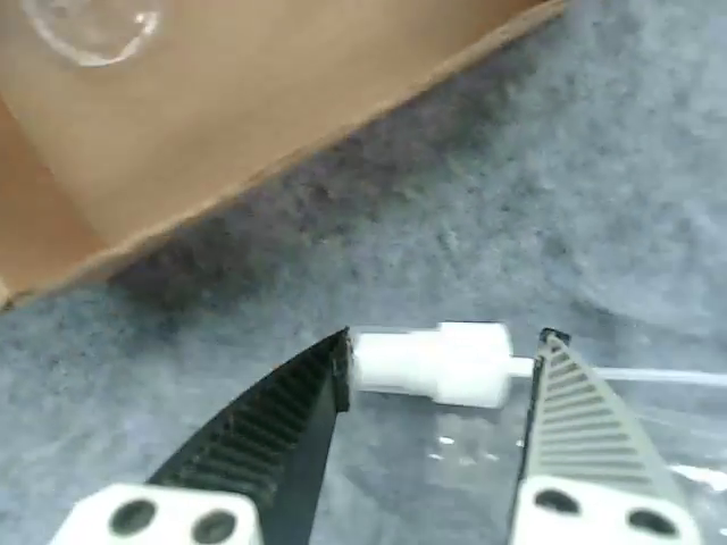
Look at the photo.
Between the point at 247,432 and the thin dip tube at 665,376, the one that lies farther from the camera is the thin dip tube at 665,376.
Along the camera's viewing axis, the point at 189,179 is 14 centimetres out.
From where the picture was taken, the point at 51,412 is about 15 centimetres away.
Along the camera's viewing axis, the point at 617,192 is 14 centimetres out.
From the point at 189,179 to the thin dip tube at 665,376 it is 15 centimetres.
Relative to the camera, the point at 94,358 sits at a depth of 15 centimetres.
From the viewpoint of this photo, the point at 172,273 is 15 centimetres away.
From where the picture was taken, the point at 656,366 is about 15 centimetres away.
